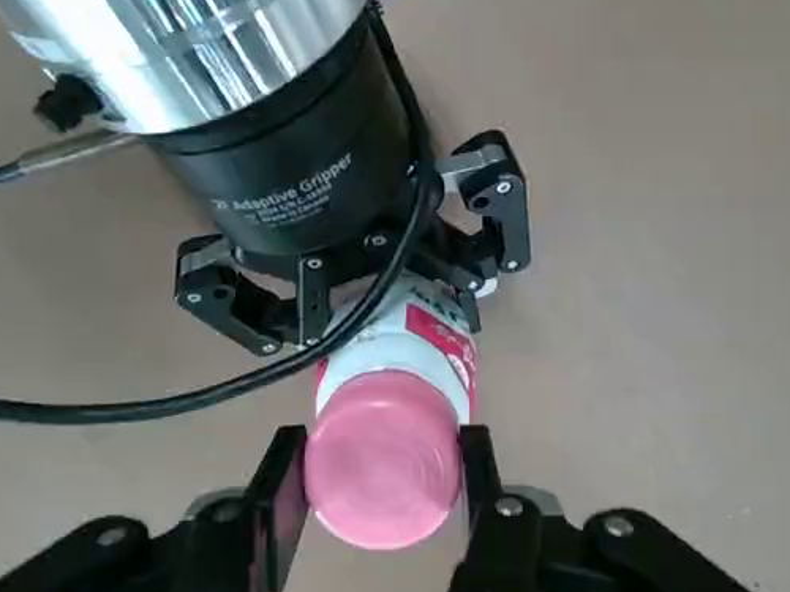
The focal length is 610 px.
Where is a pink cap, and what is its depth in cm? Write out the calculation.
Position in the image: (383, 472)
Opposite edges: (383, 371), (383, 548)
Span in the image = 548 - 371 = 177 px
Actual span ~ 4.1 cm
Depth = focal length * actual span / span in the image = 610 * 4.1 / 177 = 14.1 cm
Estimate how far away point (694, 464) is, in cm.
36.2
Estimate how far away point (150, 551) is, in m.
0.105
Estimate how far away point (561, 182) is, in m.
0.345
